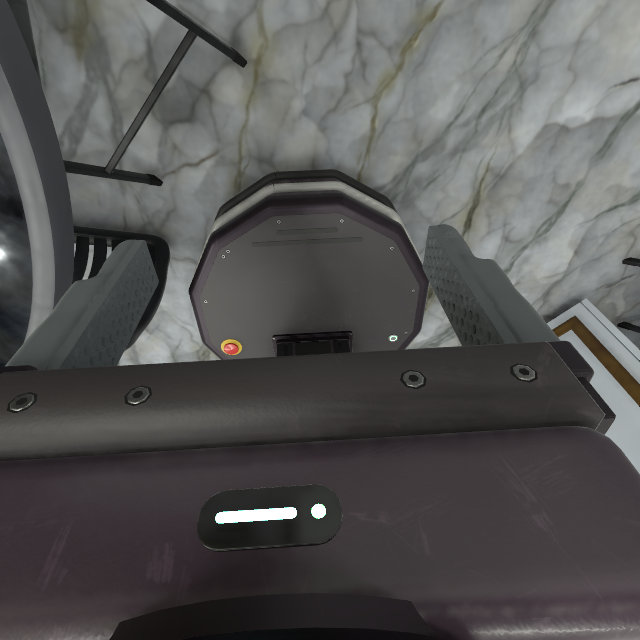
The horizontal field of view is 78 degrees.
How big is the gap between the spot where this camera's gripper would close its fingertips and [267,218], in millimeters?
588

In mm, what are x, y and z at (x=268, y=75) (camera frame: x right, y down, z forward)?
(-105, -500, 805)

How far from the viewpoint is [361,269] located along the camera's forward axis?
0.80m

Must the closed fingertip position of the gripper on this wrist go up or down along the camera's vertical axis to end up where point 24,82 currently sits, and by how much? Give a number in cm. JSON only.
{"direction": "up", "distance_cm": 8.8}

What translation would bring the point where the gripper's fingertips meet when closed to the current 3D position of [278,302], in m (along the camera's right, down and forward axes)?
(-0.076, -0.010, 0.674)

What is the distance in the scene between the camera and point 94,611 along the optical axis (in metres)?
0.04

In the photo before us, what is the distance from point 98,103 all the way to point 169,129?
0.470 ft

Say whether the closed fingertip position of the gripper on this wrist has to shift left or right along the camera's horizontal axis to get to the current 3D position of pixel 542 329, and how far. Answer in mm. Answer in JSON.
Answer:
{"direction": "right", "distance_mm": 70}

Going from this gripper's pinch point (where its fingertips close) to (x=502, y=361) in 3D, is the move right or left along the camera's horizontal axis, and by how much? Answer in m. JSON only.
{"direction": "right", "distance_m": 0.047}

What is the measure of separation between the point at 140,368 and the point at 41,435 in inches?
0.74

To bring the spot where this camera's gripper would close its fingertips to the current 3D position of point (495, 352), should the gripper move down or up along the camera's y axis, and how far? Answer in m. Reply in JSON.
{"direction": "down", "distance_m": 0.033}

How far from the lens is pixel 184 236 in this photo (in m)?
1.01

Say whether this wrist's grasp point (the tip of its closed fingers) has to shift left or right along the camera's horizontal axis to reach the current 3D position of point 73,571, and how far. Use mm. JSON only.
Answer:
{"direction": "left", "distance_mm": 18}

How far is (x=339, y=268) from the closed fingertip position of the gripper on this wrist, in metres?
0.64

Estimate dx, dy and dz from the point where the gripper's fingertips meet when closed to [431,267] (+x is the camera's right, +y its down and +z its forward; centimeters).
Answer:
(5.6, 0.6, -0.8)

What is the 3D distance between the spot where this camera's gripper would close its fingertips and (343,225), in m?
0.60

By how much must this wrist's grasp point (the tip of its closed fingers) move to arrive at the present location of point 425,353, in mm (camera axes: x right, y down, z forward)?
(33, 34, -83)

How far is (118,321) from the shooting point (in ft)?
0.42

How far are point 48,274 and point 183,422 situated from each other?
23.0cm

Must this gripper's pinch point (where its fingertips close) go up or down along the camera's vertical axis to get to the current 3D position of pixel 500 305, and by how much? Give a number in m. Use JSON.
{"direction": "down", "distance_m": 0.023}
